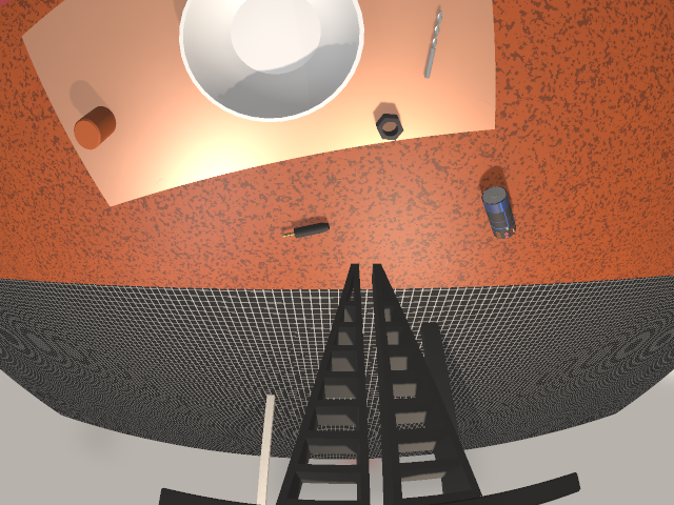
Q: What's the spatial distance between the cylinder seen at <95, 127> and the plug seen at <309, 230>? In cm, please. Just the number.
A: 22
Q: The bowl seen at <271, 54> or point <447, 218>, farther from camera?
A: point <447, 218>
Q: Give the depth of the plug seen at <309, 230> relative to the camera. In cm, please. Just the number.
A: 33
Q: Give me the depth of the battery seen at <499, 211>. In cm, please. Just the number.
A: 29
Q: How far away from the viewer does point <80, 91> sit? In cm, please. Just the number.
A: 22
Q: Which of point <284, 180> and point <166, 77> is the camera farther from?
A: point <284, 180>
